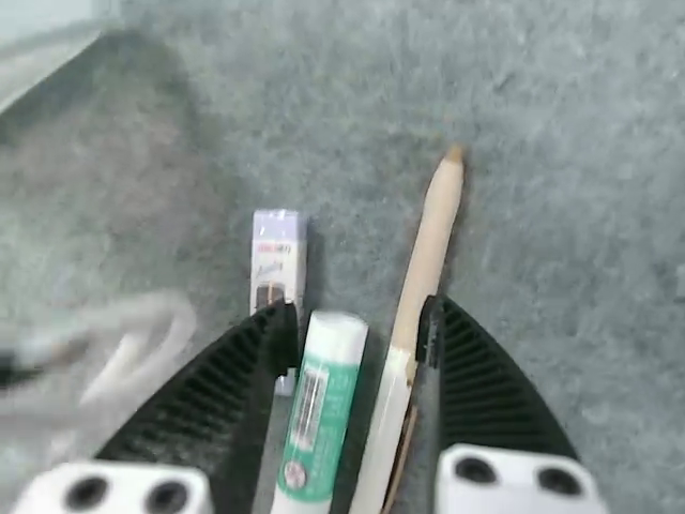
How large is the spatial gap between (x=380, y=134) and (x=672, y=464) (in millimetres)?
138

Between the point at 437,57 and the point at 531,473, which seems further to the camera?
the point at 437,57

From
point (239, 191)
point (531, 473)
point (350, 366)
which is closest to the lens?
point (531, 473)

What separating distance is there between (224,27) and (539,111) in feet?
0.37

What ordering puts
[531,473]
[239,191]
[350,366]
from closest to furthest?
1. [531,473]
2. [350,366]
3. [239,191]

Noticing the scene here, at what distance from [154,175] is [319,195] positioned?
65mm

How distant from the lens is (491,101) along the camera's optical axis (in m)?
0.16

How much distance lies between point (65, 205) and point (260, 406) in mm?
136

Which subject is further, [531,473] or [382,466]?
[382,466]

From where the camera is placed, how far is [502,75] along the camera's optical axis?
0.15m

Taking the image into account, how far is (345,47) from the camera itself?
166mm

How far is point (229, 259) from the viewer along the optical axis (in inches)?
7.06

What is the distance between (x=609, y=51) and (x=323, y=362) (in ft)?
0.42

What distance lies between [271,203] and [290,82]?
0.04 metres

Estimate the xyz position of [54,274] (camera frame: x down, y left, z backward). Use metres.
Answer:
(0.009, 0.112, -0.194)

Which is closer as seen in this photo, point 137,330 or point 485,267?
point 485,267

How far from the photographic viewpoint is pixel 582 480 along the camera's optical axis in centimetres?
7.6

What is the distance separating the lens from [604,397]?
0.15 metres

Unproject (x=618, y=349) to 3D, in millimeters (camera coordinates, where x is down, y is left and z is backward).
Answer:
(30, -87, -151)

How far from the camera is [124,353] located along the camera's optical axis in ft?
0.62

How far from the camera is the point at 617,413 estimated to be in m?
0.15

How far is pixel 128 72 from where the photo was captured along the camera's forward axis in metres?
0.18

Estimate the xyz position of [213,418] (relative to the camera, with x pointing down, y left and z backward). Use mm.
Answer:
(31, 23, -92)
